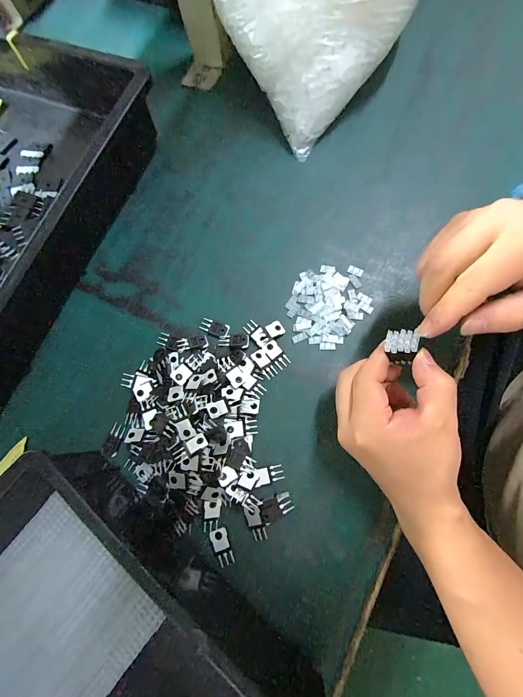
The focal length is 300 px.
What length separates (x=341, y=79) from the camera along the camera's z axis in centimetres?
32.6

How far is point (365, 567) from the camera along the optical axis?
25.6 cm

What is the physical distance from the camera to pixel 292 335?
0.31m

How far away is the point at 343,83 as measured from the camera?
33.1cm

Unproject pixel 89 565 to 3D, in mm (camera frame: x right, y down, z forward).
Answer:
(-146, 185, 252)

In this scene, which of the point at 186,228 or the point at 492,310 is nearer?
the point at 492,310

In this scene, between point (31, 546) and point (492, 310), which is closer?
point (492, 310)

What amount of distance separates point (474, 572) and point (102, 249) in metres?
0.46

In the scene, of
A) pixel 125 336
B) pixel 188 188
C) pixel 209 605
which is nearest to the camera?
pixel 209 605

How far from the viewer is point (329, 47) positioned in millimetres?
307

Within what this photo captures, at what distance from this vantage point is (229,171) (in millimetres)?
362

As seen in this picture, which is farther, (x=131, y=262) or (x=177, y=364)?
(x=131, y=262)

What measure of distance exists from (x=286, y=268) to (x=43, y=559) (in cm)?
35.3

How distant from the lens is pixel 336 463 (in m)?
0.28

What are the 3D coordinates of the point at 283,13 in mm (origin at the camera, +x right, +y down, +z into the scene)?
(23, -343, 303)

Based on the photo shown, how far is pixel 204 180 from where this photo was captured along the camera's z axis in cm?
36.6

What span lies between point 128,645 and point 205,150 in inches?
19.97

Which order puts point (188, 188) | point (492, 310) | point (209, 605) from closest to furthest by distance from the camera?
1. point (492, 310)
2. point (209, 605)
3. point (188, 188)

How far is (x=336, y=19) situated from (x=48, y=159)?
37.3 centimetres

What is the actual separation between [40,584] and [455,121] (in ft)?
3.85

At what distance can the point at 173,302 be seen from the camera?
33.1cm

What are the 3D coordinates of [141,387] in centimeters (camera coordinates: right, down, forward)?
(-12.1, 3.9, 29.9)

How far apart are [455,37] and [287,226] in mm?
703
